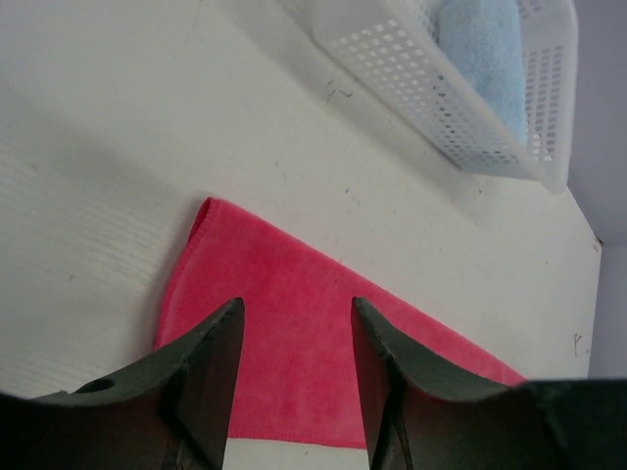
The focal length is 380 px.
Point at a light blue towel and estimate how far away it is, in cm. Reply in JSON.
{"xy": [480, 29], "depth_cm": 40.2}
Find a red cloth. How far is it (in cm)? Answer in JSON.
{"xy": [297, 396], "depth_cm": 29.6}
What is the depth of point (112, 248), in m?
0.222
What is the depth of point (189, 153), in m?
0.254
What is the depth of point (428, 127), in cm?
39.3
